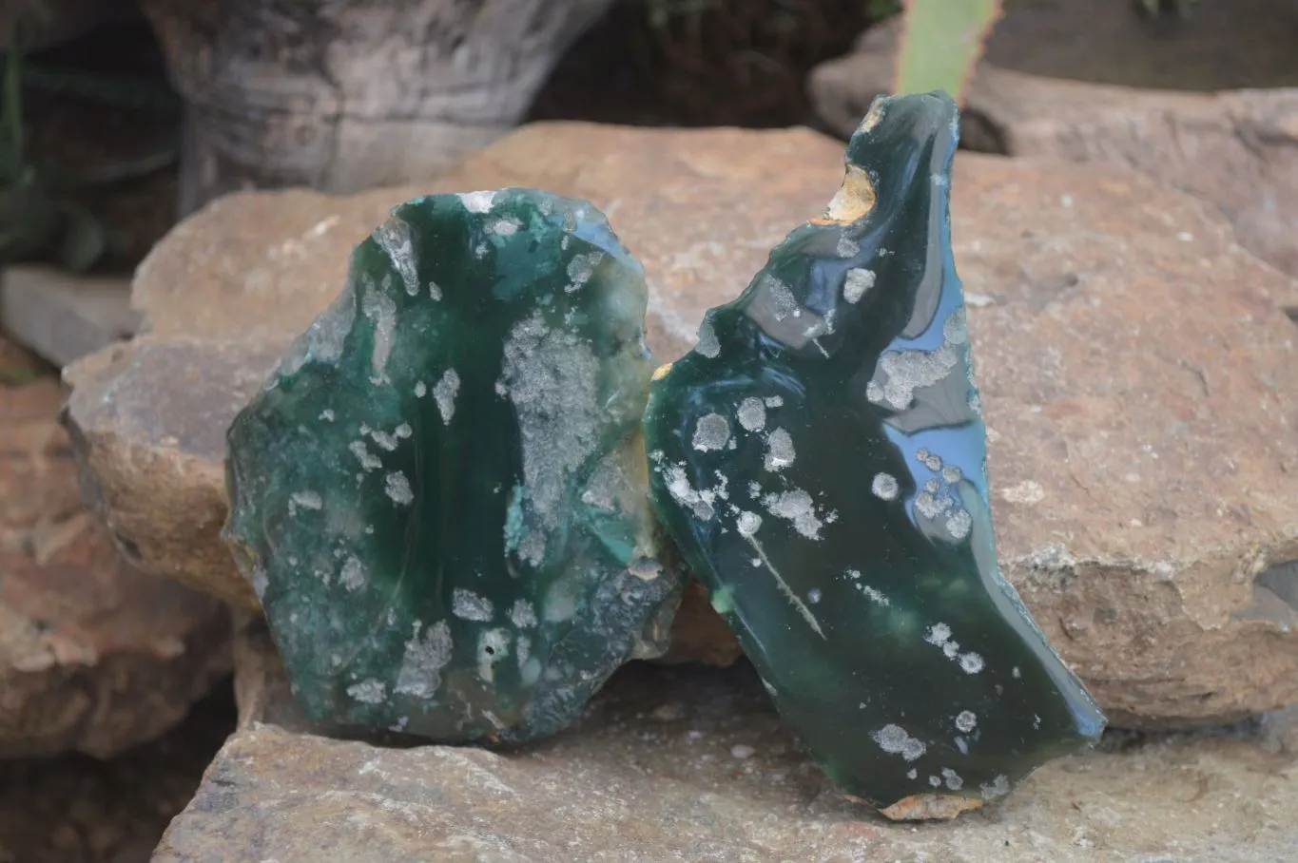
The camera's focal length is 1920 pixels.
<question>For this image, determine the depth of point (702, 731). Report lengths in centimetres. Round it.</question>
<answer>41 cm</answer>
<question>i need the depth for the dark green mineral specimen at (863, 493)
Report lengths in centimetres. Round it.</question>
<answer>35 cm</answer>
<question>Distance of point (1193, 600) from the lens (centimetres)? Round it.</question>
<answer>38 cm</answer>
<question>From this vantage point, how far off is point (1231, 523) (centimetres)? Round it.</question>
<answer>38 cm</answer>
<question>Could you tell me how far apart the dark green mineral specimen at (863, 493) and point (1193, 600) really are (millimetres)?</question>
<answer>74 mm</answer>
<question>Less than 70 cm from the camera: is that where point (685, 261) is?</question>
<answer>yes</answer>
